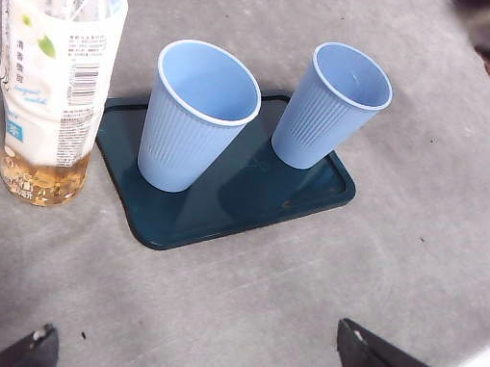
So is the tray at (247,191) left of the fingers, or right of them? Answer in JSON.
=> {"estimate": "right"}
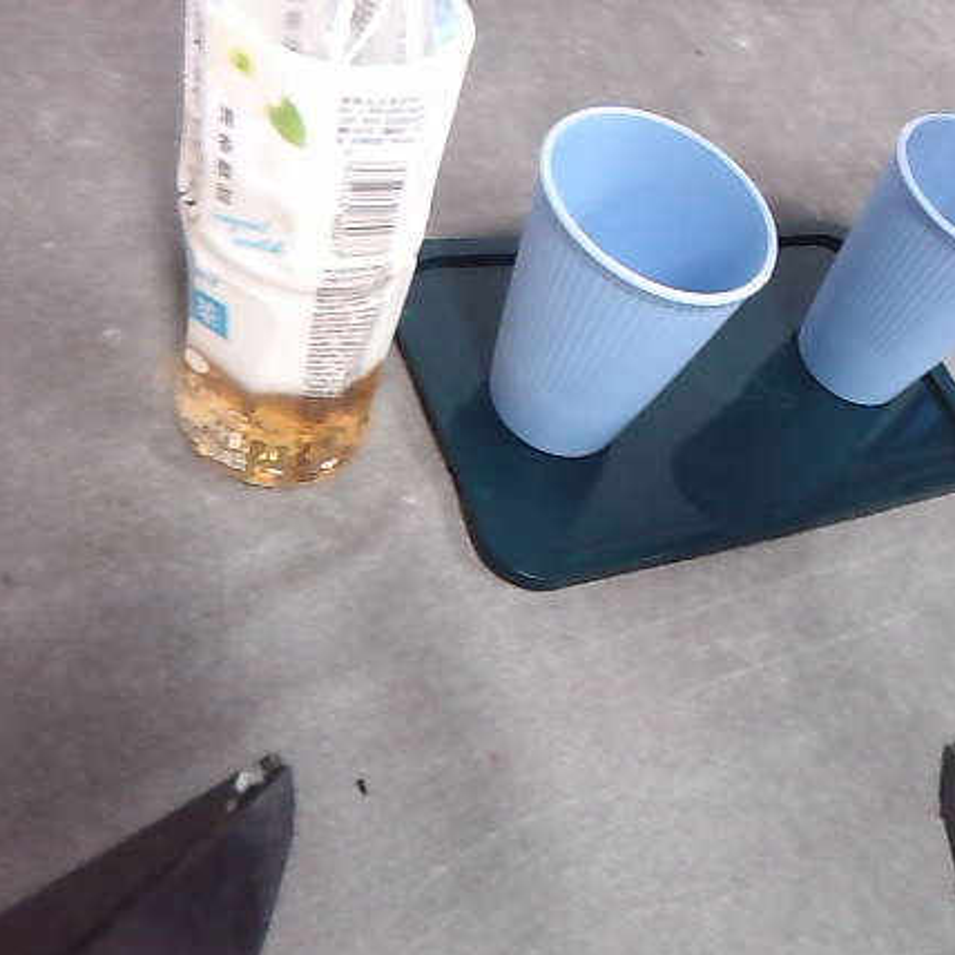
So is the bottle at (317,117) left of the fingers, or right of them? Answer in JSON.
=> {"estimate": "left"}
